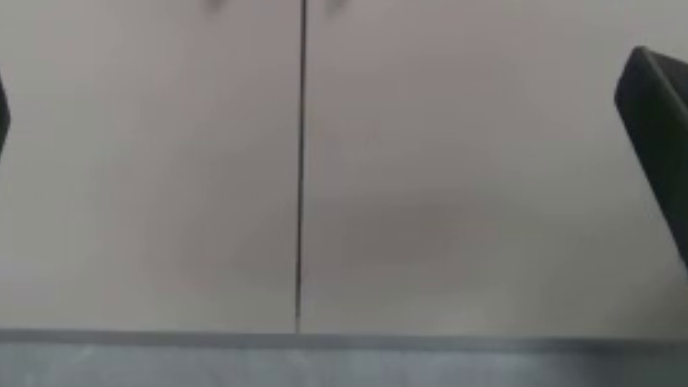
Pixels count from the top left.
the point at (439, 179) distance from lens ... 66 cm.
camera-to-point at (380, 21) distance ... 53 cm.
the point at (253, 31) or the point at (266, 217) in front ... The point at (253, 31).
camera-to-point at (337, 128) distance ... 61 cm.
the point at (284, 286) distance to camera ... 76 cm.
direct distance the point at (505, 240)–the point at (253, 31) ... 31 cm.
